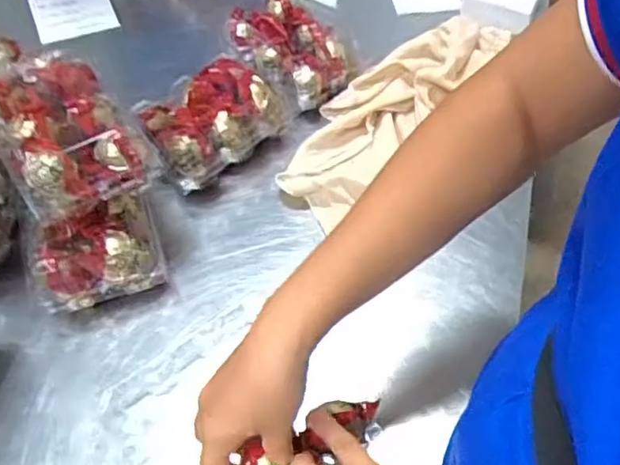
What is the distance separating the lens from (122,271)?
566 millimetres

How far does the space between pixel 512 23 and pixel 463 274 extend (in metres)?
0.397

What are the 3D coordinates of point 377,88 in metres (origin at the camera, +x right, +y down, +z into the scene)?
(0.086, -0.173, 0.711)

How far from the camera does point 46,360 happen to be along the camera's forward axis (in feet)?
1.859

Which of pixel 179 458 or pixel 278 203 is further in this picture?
pixel 278 203

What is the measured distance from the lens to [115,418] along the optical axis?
0.523 metres

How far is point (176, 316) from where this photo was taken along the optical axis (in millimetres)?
586

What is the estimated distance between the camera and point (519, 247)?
23.13 inches

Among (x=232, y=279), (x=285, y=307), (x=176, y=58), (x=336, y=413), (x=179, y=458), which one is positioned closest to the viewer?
(x=285, y=307)

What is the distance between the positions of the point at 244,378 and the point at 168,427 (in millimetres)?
191

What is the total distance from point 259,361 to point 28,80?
0.415 meters

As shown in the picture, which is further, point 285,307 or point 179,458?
point 179,458

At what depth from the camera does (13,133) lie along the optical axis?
0.544m

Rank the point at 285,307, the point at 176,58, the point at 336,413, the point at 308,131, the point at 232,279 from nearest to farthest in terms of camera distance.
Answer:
the point at 285,307 < the point at 336,413 < the point at 232,279 < the point at 308,131 < the point at 176,58

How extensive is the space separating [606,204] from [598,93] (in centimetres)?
12.5

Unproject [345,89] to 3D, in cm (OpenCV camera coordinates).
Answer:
(4.8, -17.1, 71.6)

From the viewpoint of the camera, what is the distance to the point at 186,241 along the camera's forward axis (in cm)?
63.5

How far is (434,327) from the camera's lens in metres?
0.568

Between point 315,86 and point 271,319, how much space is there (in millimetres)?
409

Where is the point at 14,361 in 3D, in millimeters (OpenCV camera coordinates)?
(-270, 123, 571)

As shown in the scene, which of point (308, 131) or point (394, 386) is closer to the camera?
point (394, 386)

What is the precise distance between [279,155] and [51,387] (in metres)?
0.341

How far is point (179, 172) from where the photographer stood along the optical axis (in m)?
0.636
